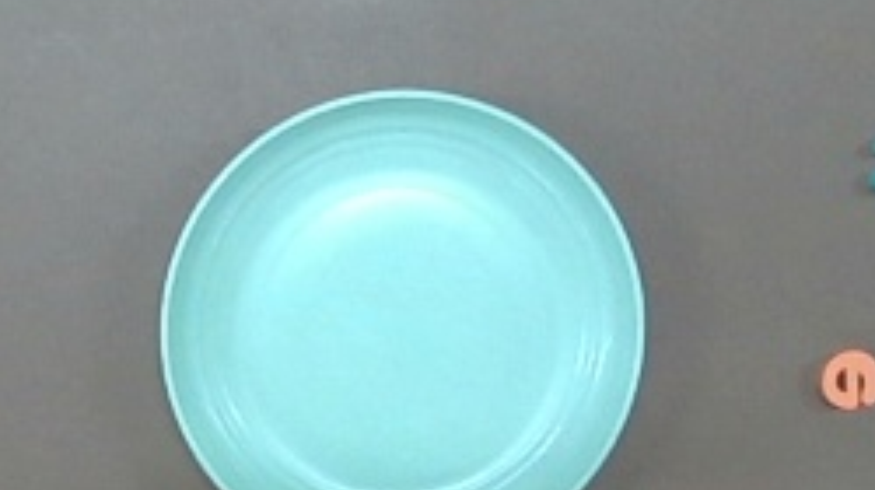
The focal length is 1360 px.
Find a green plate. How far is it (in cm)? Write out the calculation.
Position in the image: (400, 288)
Edge pixels: (162, 330), (642, 330)
Span in the image = 642 - 162 = 480 px
True span ~ 19.6 cm
Distance from the camera = focal length * true span / span in the image = 1360 * 19.6 / 480 = 55.5 cm
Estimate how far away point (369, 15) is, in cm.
56.0
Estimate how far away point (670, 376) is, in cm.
58.3
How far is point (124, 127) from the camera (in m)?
0.567
